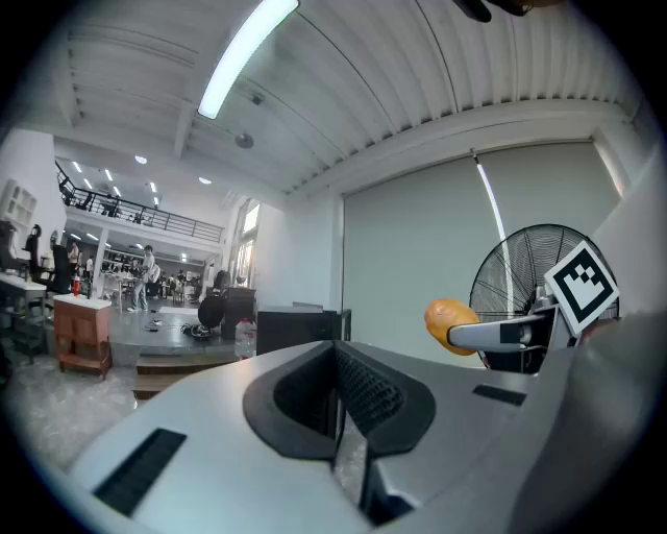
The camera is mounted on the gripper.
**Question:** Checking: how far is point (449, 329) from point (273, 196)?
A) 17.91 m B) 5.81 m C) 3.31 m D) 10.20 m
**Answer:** C)

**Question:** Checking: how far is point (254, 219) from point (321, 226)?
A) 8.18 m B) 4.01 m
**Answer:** B)

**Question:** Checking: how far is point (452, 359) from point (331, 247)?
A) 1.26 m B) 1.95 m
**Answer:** B)

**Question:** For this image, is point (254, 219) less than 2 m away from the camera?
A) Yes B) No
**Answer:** B)

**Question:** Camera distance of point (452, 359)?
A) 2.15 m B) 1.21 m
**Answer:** B)

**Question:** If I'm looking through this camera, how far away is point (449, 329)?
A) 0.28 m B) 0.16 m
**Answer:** B)

